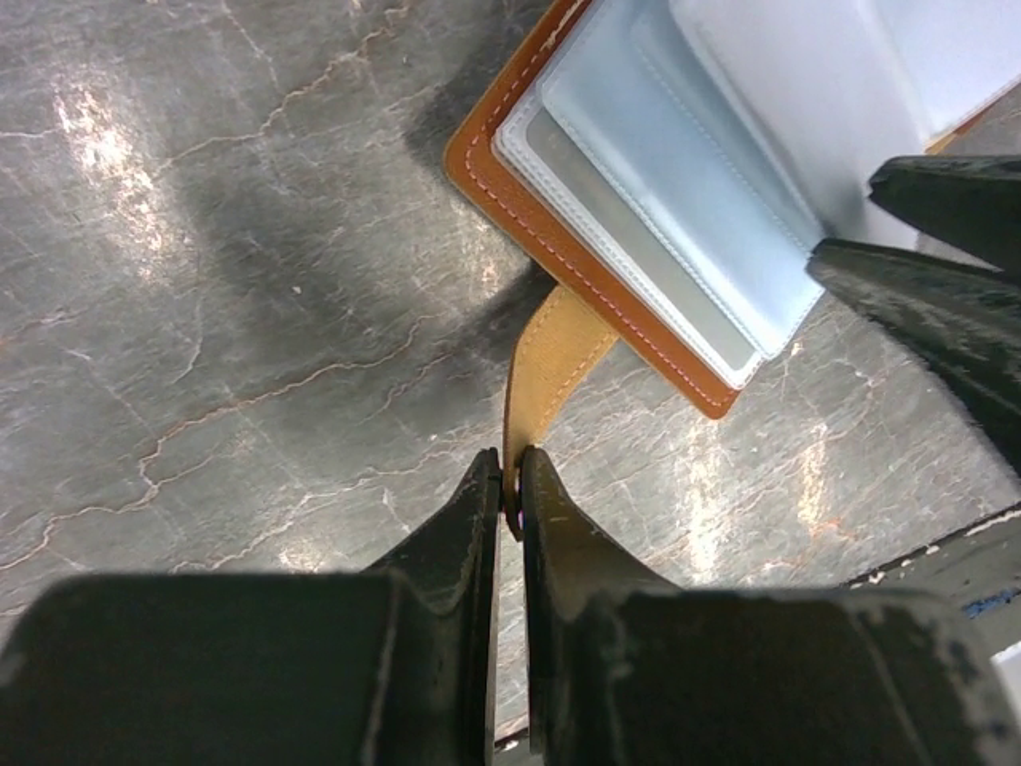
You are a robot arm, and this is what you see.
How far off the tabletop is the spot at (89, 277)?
0.0cm.
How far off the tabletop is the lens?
13.4cm.
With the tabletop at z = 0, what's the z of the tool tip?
1.7cm.
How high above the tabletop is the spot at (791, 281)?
2.3cm.
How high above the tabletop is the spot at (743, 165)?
2.1cm.
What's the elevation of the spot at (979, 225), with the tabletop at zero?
5.5cm.
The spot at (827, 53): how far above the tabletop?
2.3cm.
